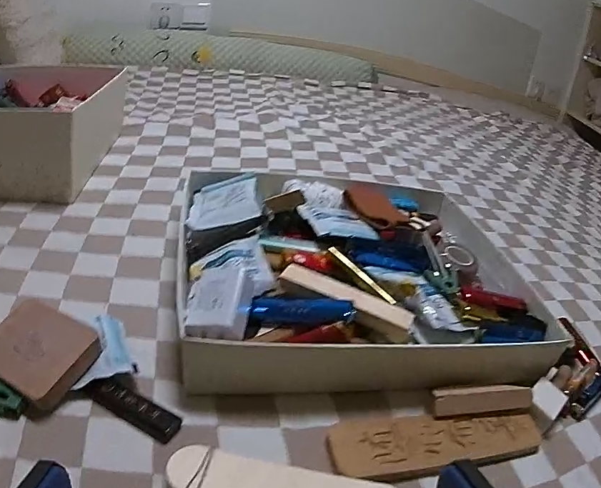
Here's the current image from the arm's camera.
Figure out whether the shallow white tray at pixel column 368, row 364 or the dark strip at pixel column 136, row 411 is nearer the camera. Pretty sure it's the dark strip.
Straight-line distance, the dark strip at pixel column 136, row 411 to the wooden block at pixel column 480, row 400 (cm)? That's roughly 23cm.
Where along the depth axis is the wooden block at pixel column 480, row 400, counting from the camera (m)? Approximately 0.28m.
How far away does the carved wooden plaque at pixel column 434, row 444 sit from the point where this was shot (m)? Close to 0.25m.
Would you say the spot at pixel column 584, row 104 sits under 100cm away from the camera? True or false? False.
